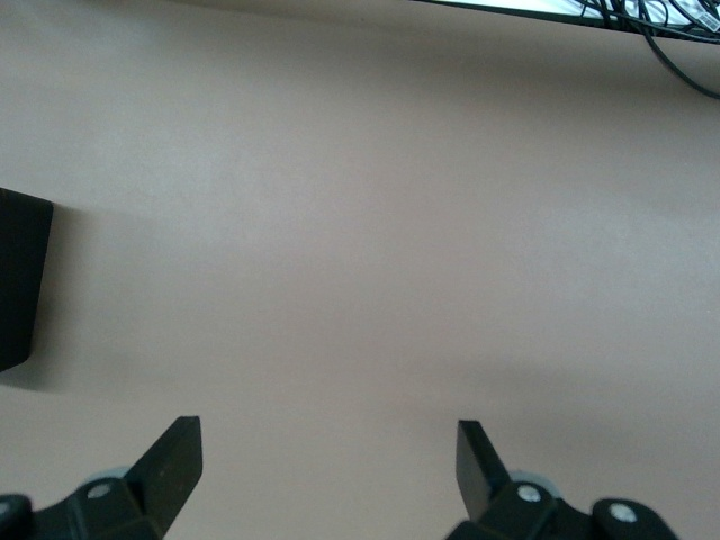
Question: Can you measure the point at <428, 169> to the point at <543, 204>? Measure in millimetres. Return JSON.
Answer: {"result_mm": 155}

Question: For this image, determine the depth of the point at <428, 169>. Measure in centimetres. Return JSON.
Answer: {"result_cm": 56.0}

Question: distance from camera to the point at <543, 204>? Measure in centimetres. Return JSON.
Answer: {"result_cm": 55.7}

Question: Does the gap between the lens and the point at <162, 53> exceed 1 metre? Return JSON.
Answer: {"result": false}

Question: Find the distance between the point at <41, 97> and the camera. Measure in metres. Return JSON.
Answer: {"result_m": 0.572}

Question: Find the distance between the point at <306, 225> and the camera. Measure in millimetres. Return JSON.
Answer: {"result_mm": 566}

